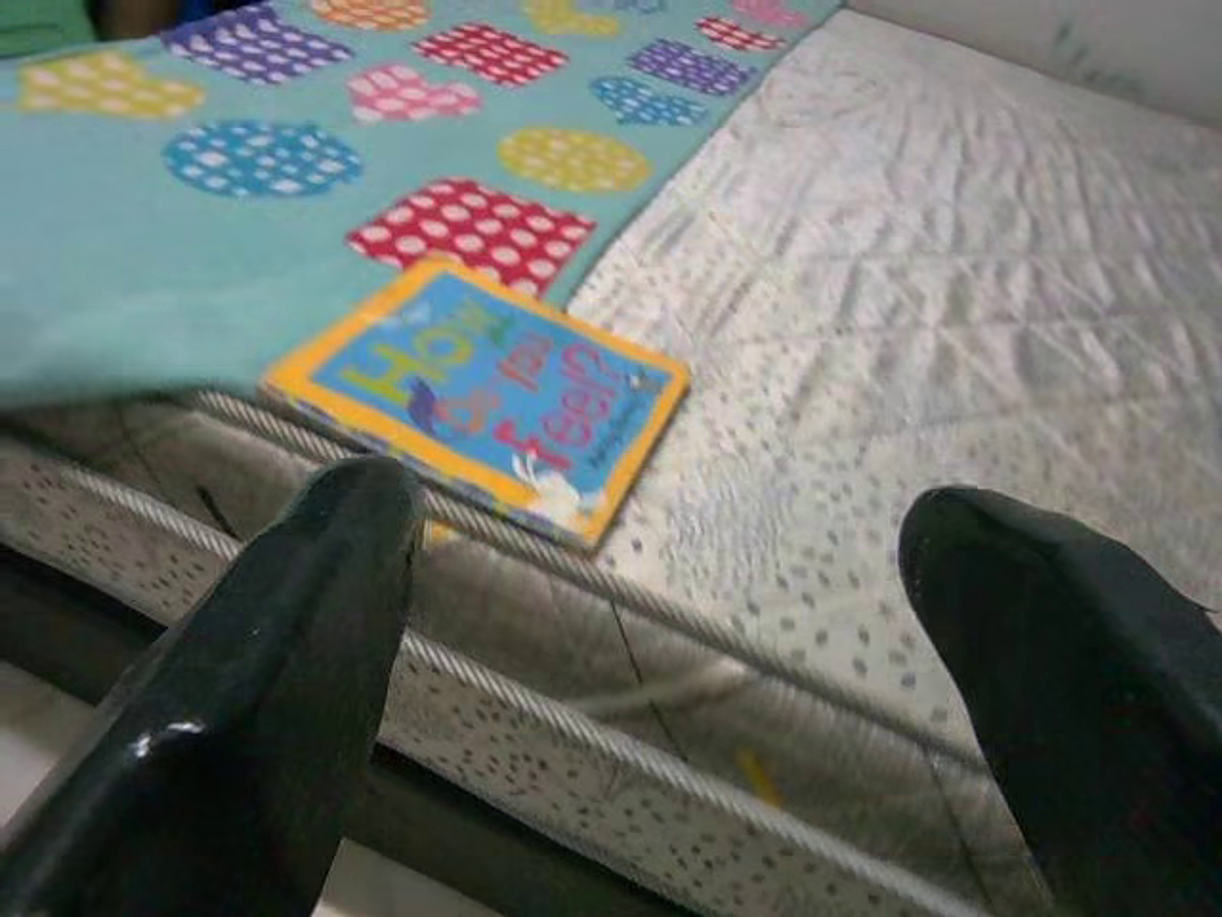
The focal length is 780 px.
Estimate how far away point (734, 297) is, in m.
0.565
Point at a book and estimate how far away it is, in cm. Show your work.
Pixel: (520, 405)
Edges: (343, 318), (642, 463)
Size in the image = √((642 - 343)² + (463 - 318)²) = 332 px
Physical size ≈ 18.7 cm
Distance from the camera = focal length · physical size / size in the image = 780 · 18.7 / 332 = 43.9 cm
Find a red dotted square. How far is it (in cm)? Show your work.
Pixel: (516, 239)
Edges: (380, 214), (575, 251)
Size in the image = √((575 - 380)² + (251 - 214)²) = 198 px
Physical size ≈ 13.9 cm
Distance from the camera = focal length · physical size / size in the image = 780 · 13.9 / 198 = 54.8 cm
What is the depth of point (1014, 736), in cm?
7.9
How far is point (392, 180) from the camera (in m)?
0.589
